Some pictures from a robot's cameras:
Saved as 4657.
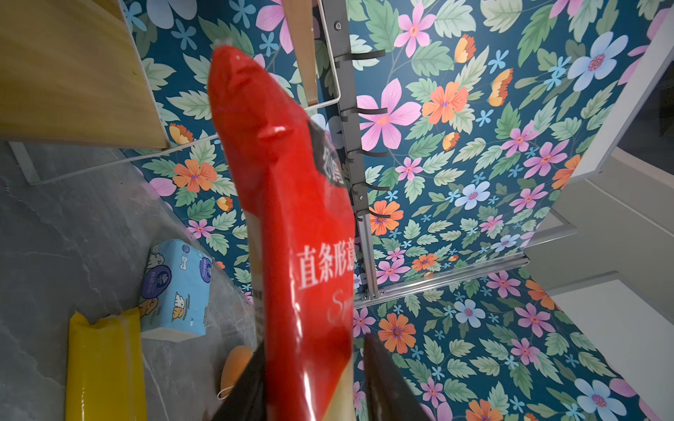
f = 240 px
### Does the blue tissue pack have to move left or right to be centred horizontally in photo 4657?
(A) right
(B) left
A

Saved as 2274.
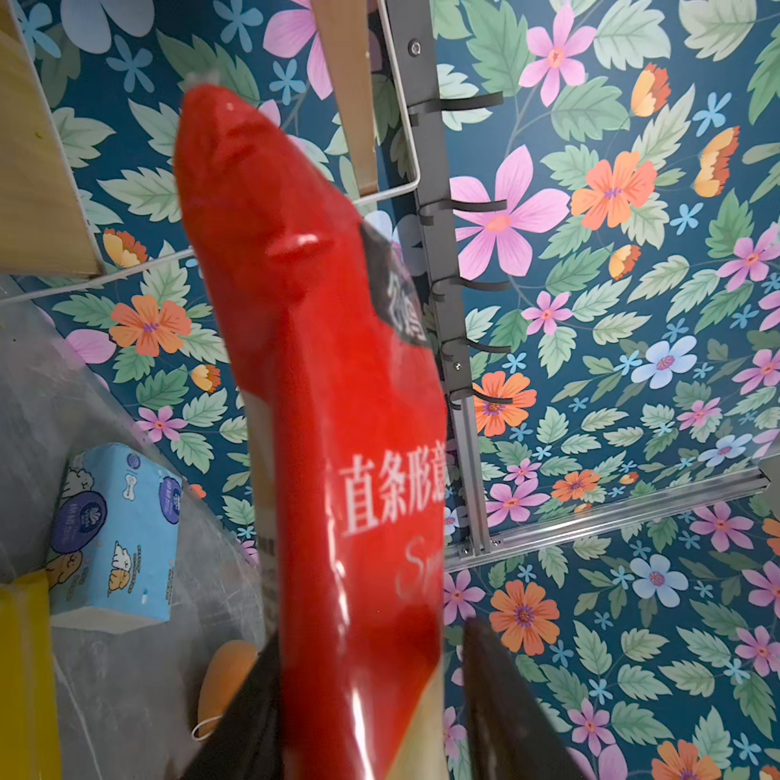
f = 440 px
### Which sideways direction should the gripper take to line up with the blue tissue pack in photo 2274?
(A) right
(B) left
B

